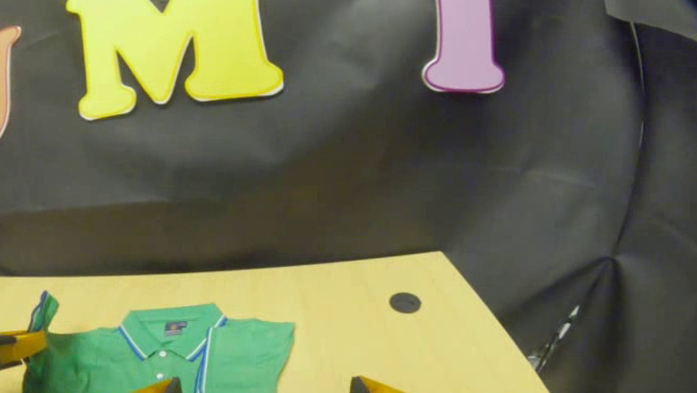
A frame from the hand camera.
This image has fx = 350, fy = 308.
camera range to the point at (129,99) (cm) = 44.2
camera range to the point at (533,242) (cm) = 63.7
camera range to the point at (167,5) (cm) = 40.7
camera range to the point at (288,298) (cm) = 52.8
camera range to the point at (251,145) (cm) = 50.0
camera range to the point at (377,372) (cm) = 39.4
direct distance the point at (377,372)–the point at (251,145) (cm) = 39.9
